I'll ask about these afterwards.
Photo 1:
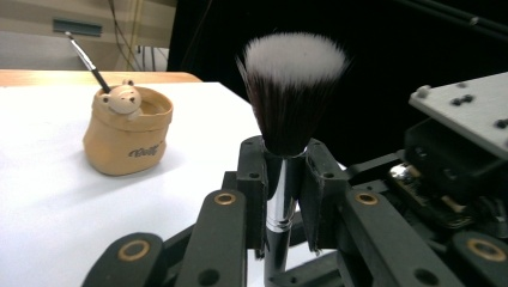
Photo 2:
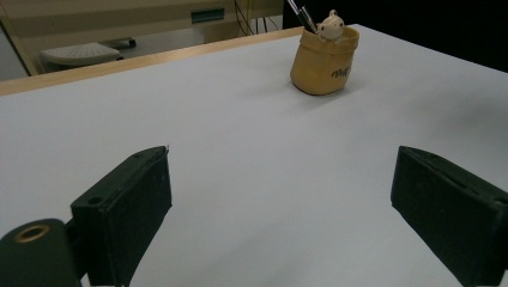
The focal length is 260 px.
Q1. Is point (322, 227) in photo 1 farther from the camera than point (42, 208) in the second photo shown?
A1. no

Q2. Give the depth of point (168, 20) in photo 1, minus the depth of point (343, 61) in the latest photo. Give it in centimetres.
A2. 122.9 centimeters

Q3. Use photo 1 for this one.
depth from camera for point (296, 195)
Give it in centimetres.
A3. about 9.6 centimeters

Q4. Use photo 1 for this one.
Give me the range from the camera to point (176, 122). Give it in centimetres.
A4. about 41.9 centimeters

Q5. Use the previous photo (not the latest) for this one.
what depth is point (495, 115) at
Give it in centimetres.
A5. about 11.6 centimeters

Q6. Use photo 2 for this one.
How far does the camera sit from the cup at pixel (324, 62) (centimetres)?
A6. about 33.3 centimeters

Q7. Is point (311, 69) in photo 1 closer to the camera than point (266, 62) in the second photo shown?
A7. yes

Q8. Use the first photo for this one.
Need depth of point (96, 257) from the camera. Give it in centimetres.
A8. about 20.4 centimeters

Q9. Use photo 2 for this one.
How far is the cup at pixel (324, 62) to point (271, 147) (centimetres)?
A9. about 14.2 centimeters

